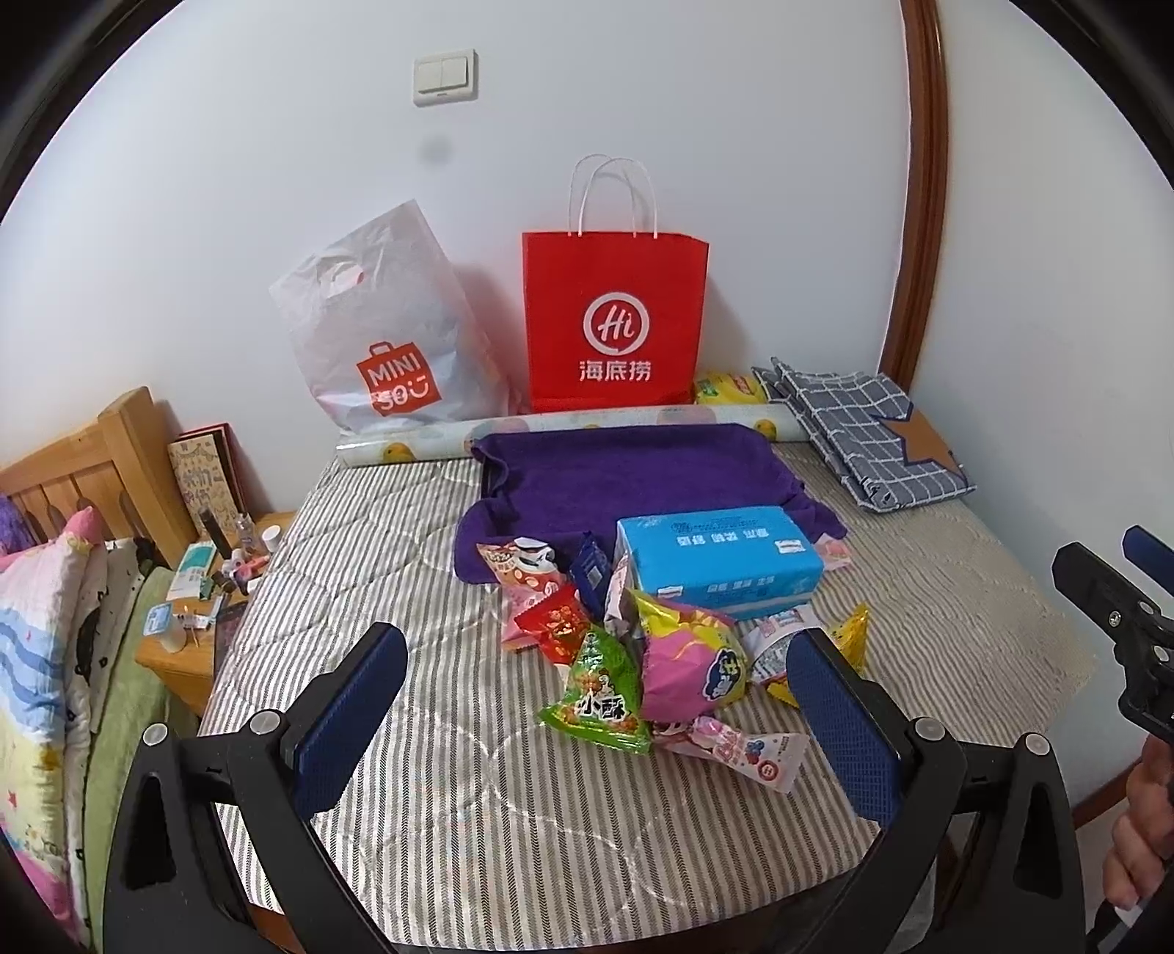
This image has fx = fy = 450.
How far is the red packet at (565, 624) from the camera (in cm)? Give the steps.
Real size ≈ 4.2 cm
Opposite edges: (536, 644), (586, 611)
Apparent size = sqrt((586 - 536)^2 + (644 - 611)^2) = 60 px
Depth = focal length * real size / apparent size = 450 * 4.2 / 60 = 31.5 cm
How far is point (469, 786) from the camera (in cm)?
23.0
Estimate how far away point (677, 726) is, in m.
0.248
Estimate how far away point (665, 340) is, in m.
0.563
